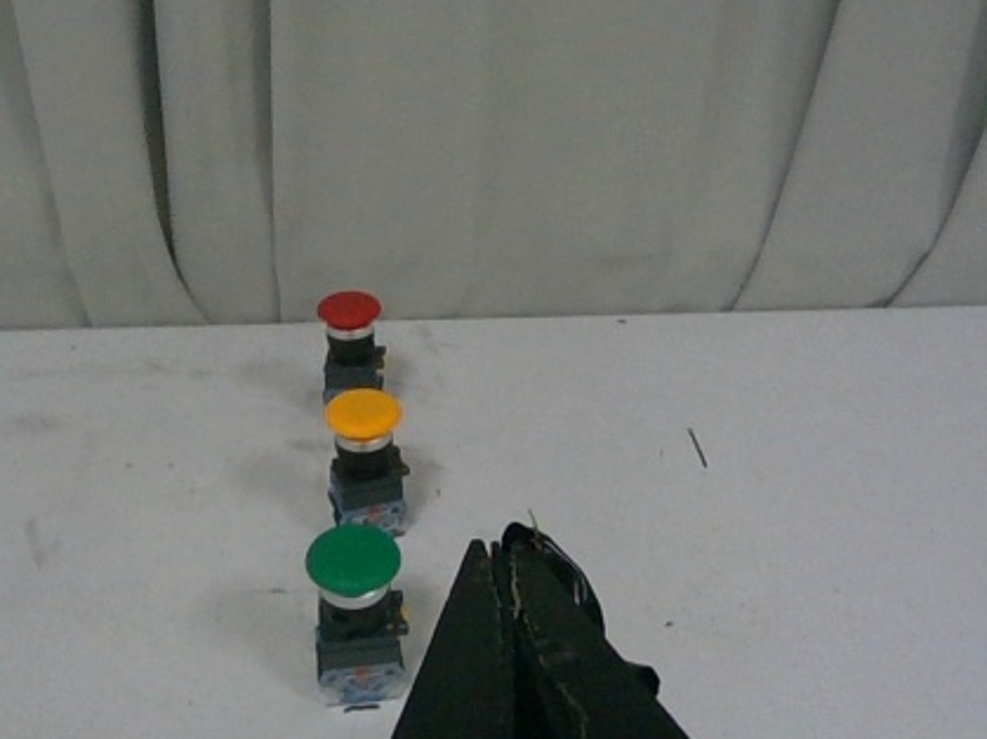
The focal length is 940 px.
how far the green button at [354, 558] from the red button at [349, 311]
In the real scene, the green button at [354, 558] and the red button at [349, 311] are separated by 7.7in, point to point.
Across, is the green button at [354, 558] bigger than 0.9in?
Yep
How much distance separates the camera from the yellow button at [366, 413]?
From the viewpoint of this photo, the yellow button at [366, 413] is 18.0in away.
